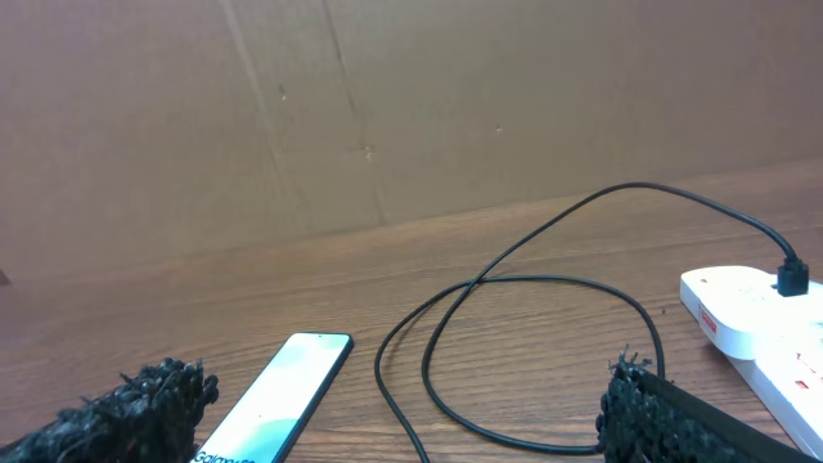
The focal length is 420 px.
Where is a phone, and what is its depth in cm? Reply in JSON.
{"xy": [255, 435], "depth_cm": 32.9}
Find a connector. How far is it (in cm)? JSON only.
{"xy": [792, 272], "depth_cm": 25.4}
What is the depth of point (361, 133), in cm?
61.1
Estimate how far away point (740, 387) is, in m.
0.276
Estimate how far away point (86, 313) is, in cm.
63.7
